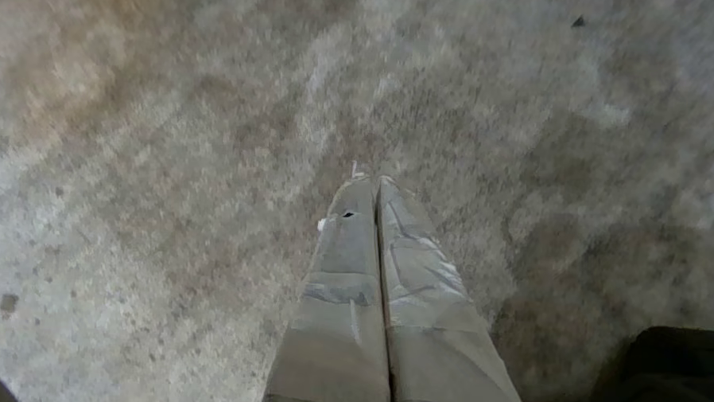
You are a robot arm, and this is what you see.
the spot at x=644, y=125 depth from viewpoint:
55.6cm
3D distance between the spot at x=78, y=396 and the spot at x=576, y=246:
57.5cm
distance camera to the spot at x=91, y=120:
53.7cm
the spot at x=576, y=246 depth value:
56.1cm
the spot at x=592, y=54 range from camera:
55.1cm
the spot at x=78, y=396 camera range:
55.1cm
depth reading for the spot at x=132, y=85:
53.7cm
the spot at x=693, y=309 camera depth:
56.9cm
